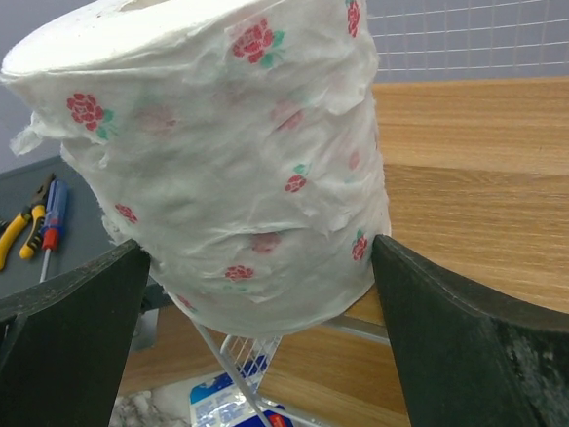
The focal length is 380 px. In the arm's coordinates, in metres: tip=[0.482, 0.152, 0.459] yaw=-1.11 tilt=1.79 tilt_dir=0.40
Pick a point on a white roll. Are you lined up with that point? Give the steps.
White roll: pixel (203, 93)
Where the gripper would land if lowered vertically: (260, 245)
Offset right in the picture ≈ 0.009 m (measured in the arm's xy plane; from this camera angle, the point appears left of the landing spot)
Offset up in the picture ≈ -0.026 m (measured in the arm's xy plane; from this camera angle, the point appears above the landing spot)
Picture right, in the arm's axes = (cos(yaw), sin(yaw)) = (cos(-1.11), sin(-1.11)) = (0.445, -0.896)
Picture up, in the arm's axes = (-sin(yaw), cos(yaw)) = (0.896, 0.445)
Move = offset right × picture right + offset up × picture up = 0.009 × (0.445, -0.896) + (-0.026) × (0.896, 0.445) = (-0.019, -0.020) m
Target = tip + move = (0.482, 0.152) + (-0.019, -0.020) = (0.463, 0.132) m
Distance to move = √((-0.019)² + (-0.020)²) = 0.028 m
Lined up (within 0.02 m)? 0.028 ≥ 0.02, so no
